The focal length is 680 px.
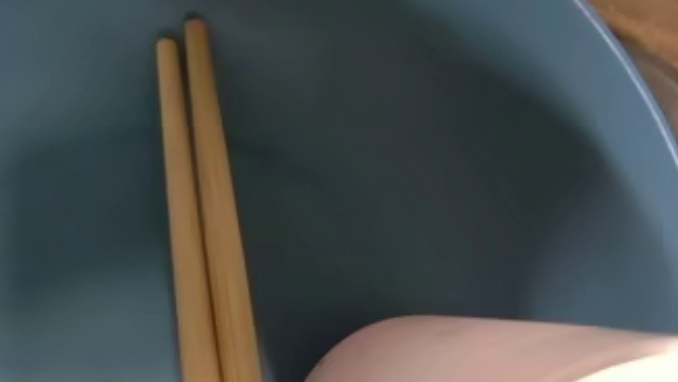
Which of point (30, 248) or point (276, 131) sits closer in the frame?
point (30, 248)

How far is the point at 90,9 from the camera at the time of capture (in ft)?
0.41

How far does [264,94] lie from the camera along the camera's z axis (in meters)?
0.14

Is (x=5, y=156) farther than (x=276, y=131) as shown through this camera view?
No

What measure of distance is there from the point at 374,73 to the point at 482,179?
32 mm

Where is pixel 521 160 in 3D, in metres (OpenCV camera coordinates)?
(0.037, -0.006, 0.144)

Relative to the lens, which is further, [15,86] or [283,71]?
[283,71]

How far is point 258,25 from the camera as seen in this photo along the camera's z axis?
0.450 feet

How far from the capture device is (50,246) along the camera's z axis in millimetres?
129

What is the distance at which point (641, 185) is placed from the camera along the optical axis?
13.6 centimetres

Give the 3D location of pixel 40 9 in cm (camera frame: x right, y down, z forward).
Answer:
(-5.4, -3.3, 11.9)

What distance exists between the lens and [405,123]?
14.9 centimetres

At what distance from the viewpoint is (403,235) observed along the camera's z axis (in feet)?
0.52

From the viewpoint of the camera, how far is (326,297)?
0.15 metres

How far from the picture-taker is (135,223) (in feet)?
0.45

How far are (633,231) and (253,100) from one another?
0.08 meters

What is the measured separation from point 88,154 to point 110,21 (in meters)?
0.03

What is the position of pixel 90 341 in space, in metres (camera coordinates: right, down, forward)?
(-0.051, 0.031, 0.131)

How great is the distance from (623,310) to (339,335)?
0.06m

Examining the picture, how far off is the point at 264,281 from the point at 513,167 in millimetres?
58
